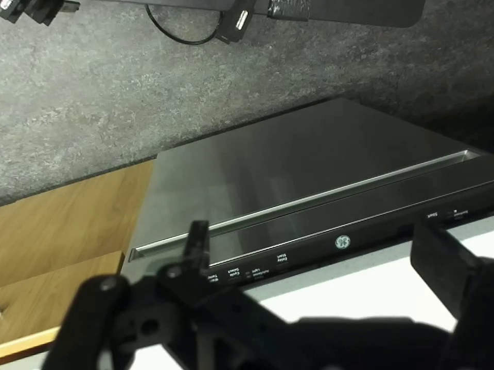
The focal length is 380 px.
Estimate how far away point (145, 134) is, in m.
1.24
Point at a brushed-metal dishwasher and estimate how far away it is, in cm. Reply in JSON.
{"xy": [296, 159], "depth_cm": 75.6}
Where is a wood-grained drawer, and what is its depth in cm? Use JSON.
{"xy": [29, 306], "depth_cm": 54.4}
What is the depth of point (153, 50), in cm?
115.1
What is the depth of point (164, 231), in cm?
63.2
